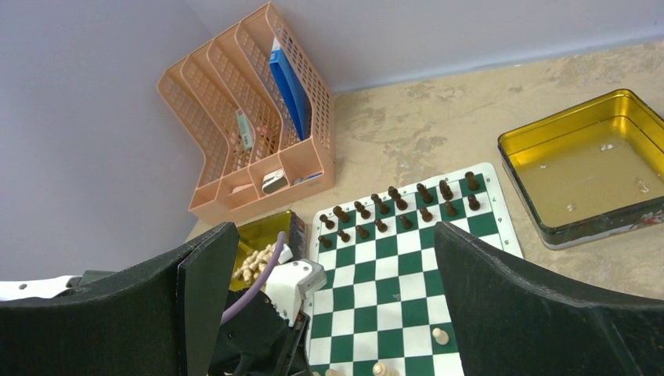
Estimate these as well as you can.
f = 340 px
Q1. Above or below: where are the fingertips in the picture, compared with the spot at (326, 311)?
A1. Above

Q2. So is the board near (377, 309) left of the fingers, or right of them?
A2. right

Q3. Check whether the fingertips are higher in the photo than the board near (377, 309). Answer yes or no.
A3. Yes

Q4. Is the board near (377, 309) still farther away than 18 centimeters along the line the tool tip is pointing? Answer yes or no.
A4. No

